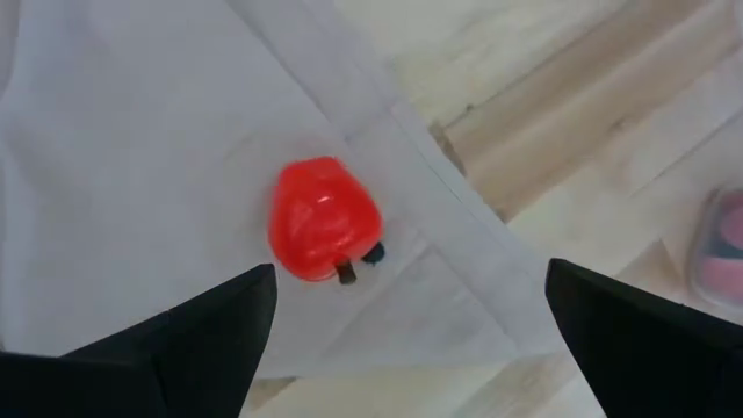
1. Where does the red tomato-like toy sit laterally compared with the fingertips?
34 millimetres to the left
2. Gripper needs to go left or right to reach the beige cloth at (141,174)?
left
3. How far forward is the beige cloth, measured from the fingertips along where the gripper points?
~87 millimetres
